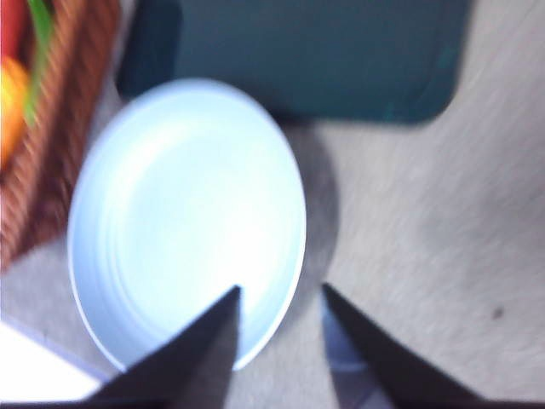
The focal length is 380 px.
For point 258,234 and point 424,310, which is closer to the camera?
point 424,310

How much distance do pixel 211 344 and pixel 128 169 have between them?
23.7cm

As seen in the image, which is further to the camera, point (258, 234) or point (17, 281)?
point (17, 281)

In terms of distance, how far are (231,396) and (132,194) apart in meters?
0.161

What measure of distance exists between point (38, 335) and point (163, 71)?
0.250 metres

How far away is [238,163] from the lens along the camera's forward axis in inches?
10.28

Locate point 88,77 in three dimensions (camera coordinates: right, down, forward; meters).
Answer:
(-0.158, -0.105, 0.321)

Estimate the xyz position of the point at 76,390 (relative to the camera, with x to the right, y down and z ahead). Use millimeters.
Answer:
(-162, 148, 307)

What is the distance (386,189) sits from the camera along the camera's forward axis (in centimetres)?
21.6

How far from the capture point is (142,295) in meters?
0.279

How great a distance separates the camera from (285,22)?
0.840 ft

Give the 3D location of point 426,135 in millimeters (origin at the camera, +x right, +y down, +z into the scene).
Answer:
(79, -37, 209)

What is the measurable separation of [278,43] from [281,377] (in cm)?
21.1

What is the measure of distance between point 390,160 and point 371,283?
69mm

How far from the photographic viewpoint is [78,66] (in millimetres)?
305

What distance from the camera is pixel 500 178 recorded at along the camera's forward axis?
191mm

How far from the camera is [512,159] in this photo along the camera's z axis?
18.9 cm

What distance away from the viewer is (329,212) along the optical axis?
0.751 feet

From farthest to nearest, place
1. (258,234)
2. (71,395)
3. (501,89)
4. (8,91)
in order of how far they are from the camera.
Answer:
1. (8,91)
2. (71,395)
3. (258,234)
4. (501,89)

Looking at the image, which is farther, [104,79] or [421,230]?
[104,79]

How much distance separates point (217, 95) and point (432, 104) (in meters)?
0.131

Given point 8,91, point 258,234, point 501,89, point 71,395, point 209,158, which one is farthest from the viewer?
point 8,91

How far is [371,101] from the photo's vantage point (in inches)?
8.74
